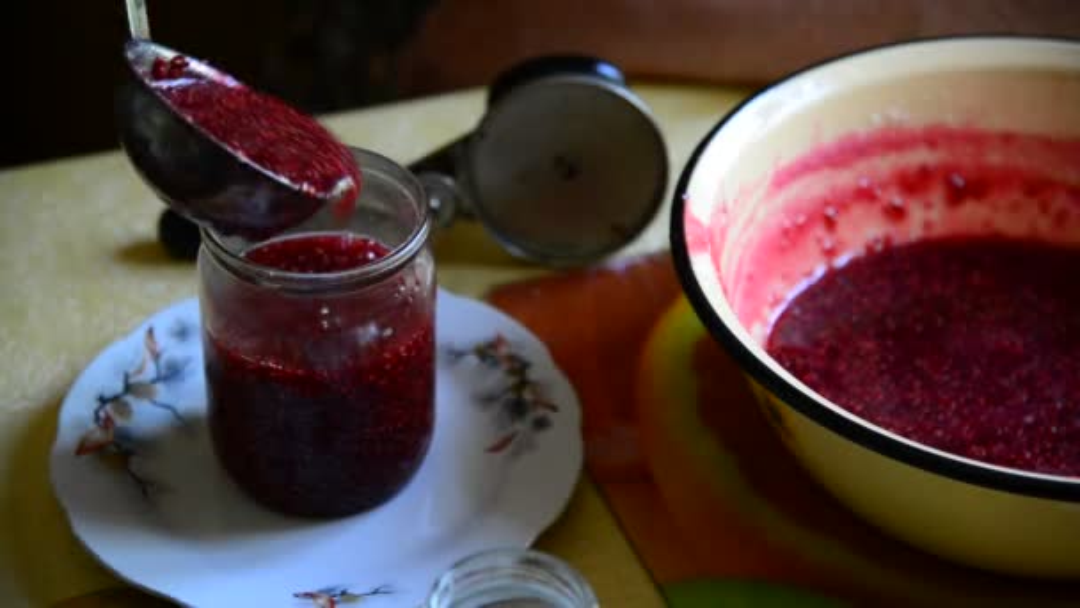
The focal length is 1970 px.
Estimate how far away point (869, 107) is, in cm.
79.0
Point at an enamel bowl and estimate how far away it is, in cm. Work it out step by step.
Pixel: (821, 224)
Endpoints: (864, 54), (928, 550)
Span in pixels = sqrt((928 - 864)^2 + (550 - 54)^2) = 500 px
Real span ≈ 19.7 cm
Depth = focal length * real span / span in pixels = 1970 * 19.7 / 500 = 77.6 cm
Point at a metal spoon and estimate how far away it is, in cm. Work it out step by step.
Pixel: (201, 159)
Endpoints: (121, 88), (281, 230)
Span in pixels = sqrt((281 - 121)^2 + (230 - 88)^2) = 214 px
Real span ≈ 6.8 cm
Depth = focal length * real span / span in pixels = 1970 * 6.8 / 214 = 62.6 cm
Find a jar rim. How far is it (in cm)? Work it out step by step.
Pixel: (334, 276)
Endpoints: (233, 272), (427, 208)
Span in pixels = sqrt((427 - 233)^2 + (272 - 208)^2) = 204 px
Real span ≈ 6.7 cm
Depth = focal length * real span / span in pixels = 1970 * 6.7 / 204 = 64.7 cm
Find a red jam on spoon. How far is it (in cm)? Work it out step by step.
Pixel: (260, 130)
Endpoints: (151, 66), (359, 187)
Span in pixels = sqrt((359 - 151)^2 + (187 - 66)^2) = 241 px
Real span ≈ 7.9 cm
Depth = focal length * real span / span in pixels = 1970 * 7.9 / 241 = 64.6 cm
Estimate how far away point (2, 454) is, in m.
0.725
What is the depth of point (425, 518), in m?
0.692
